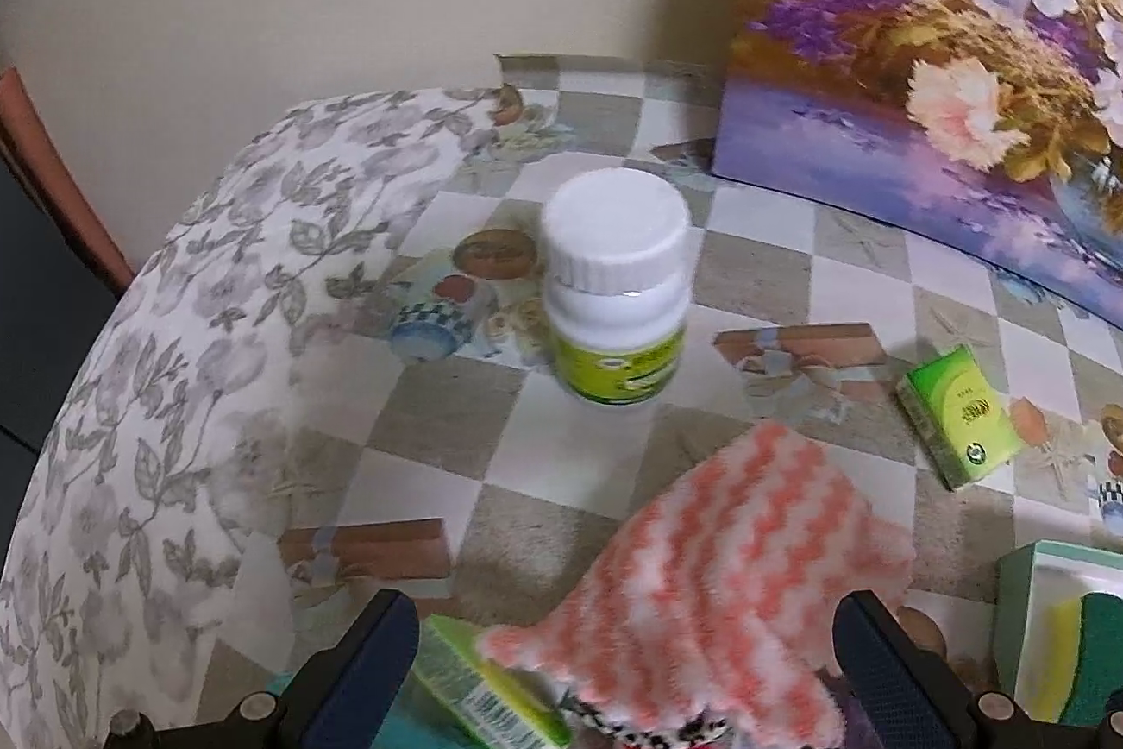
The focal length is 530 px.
Question: Would you say the bottle is wider than 0.03 m?
Answer: Yes

Question: The green box @ x=967, y=429 from the pink-and-white fluffy cloth @ x=708, y=604, distance? Reply in plain English.
Answer: The green box @ x=967, y=429 and the pink-and-white fluffy cloth @ x=708, y=604 are 0.16 m apart.

Question: quick check: the green box @ x=967, y=429 or the pink-and-white fluffy cloth closer to cam? Reply in plain English.
Answer: Between the green box @ x=967, y=429 and the pink-and-white fluffy cloth, the lens is nearest to the pink-and-white fluffy cloth.

